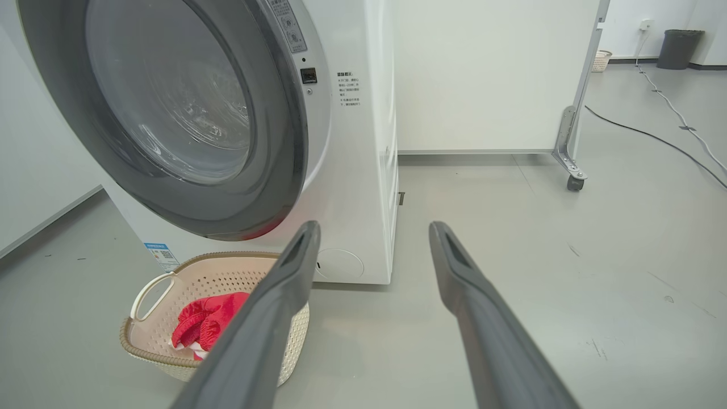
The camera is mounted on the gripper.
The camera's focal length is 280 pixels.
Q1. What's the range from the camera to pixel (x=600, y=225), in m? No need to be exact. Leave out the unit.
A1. 0.73

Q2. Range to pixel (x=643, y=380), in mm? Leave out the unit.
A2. 422

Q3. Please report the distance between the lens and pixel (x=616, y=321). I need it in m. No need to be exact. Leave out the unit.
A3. 0.51

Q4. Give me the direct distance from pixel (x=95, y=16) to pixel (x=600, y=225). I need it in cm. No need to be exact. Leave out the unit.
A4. 112

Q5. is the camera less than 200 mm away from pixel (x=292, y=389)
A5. No.

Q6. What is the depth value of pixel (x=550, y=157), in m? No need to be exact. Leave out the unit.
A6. 1.05

